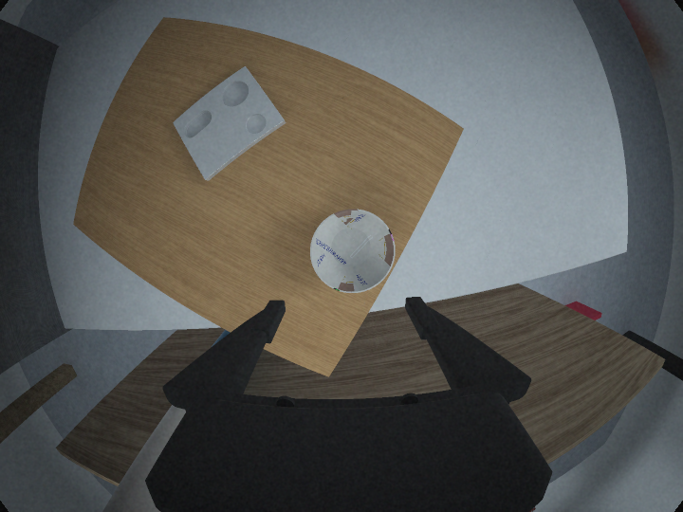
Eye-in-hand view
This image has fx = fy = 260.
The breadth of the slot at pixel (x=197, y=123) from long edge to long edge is 26 mm.
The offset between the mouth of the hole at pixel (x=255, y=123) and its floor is 4 mm.
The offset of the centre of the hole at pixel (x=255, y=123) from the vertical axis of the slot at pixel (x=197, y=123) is 87 mm.
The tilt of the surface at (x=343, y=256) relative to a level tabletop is 0°.
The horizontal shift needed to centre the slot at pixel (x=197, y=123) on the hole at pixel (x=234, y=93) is 65 mm.
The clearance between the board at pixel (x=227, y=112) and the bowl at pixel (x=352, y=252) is 137 mm.
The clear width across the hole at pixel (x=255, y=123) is 28 mm.
